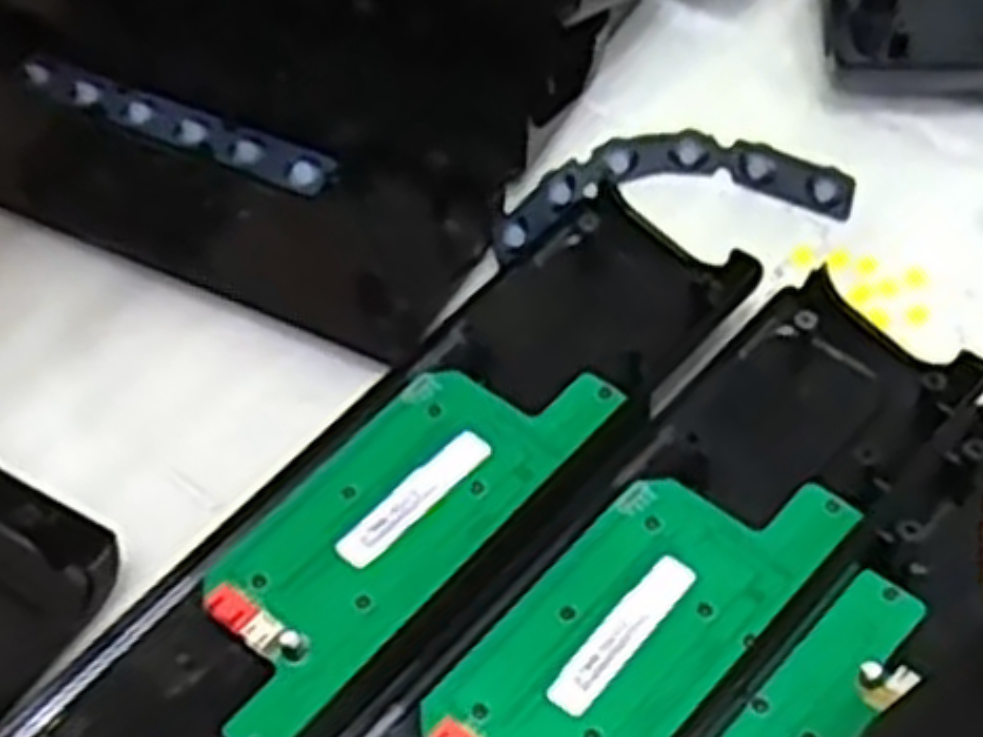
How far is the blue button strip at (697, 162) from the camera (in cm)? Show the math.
Endpoints: (495, 233), (856, 188)
Real span ≈ 11.1 cm
Span in the image = sqrt((856 - 495)^2 + (233 - 188)^2) = 364 px
Focal length ≈ 1430 px
Depth = focal length * real span / span in the image = 1430 * 11.1 / 364 = 43.6 cm
